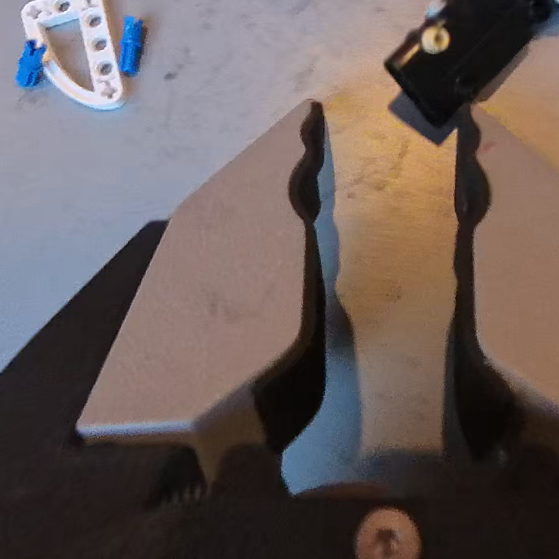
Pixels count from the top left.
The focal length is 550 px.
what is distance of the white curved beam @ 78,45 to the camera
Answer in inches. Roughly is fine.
about 7 in
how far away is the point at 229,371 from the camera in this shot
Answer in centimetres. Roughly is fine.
about 8 cm
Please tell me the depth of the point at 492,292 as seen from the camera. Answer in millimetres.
about 78 mm
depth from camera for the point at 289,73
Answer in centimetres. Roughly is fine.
about 15 cm
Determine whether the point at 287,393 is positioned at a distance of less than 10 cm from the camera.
yes
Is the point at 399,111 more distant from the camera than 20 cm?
no
